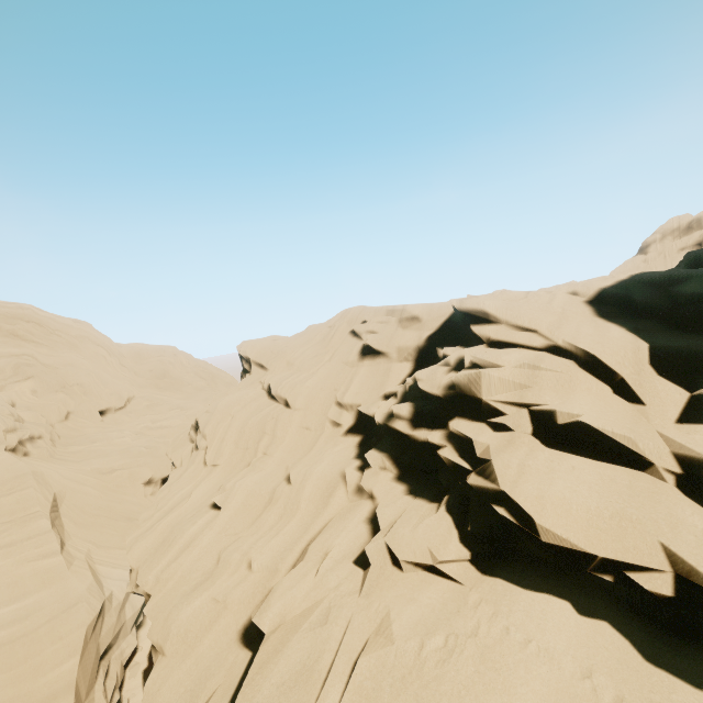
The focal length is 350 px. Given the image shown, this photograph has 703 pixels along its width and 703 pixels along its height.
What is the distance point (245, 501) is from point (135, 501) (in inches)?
892

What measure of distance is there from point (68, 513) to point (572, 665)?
85.6 feet

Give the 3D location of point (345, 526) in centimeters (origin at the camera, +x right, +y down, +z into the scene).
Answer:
(-10, 292, 586)

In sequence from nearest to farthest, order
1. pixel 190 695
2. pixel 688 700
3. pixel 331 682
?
pixel 688 700 < pixel 331 682 < pixel 190 695

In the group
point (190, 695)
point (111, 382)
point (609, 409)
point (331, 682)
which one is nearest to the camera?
point (331, 682)

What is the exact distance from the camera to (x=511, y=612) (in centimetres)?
371

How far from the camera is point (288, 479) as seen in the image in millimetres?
8430

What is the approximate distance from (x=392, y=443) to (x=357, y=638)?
3771mm

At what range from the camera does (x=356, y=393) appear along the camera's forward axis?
380 inches

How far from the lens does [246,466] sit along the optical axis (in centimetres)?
996

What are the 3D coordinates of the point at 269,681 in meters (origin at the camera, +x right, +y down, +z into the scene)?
(-0.87, 3.53, 3.75)

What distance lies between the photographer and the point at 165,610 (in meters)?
6.23

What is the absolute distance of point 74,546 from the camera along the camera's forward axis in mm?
18594

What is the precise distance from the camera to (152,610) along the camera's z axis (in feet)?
21.0

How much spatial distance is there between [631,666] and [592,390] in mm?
3120

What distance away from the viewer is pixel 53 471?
2161 cm

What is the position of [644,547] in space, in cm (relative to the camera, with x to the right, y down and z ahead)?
(270, 181, 324)

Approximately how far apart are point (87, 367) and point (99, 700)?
88.7 feet

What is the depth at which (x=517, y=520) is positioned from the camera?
3.87 m

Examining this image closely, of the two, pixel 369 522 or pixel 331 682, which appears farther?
pixel 369 522

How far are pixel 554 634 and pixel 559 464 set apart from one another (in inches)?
66.0

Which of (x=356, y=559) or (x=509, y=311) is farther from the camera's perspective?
(x=509, y=311)

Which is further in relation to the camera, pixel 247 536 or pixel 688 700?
pixel 247 536
